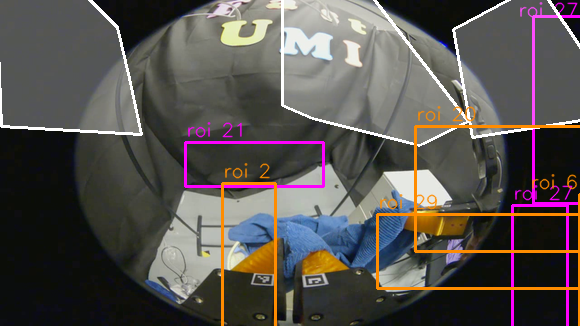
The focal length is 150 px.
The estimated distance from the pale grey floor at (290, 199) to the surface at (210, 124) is 82.7cm.
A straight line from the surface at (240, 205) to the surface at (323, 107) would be 99.3cm long.
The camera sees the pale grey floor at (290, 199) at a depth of 109.0cm.
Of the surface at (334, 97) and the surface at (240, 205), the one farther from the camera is the surface at (240, 205).
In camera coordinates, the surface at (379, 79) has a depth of 77.0cm.
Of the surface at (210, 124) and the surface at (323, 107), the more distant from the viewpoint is the surface at (323, 107).
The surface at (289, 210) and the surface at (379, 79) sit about 136.1cm from each other.
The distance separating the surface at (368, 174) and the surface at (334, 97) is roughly 76.9cm.
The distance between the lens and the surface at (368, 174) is 111.7cm.
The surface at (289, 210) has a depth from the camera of 102.4cm.
